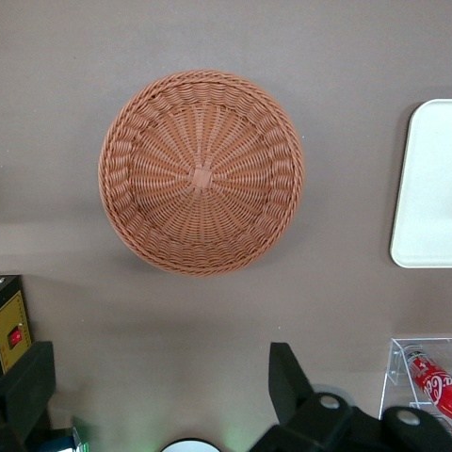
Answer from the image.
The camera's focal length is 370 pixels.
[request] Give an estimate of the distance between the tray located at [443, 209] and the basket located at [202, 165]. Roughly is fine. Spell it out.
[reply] thirty-nine centimetres
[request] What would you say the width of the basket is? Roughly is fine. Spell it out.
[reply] twenty-nine centimetres
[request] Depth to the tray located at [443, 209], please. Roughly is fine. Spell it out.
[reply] fifty-eight centimetres
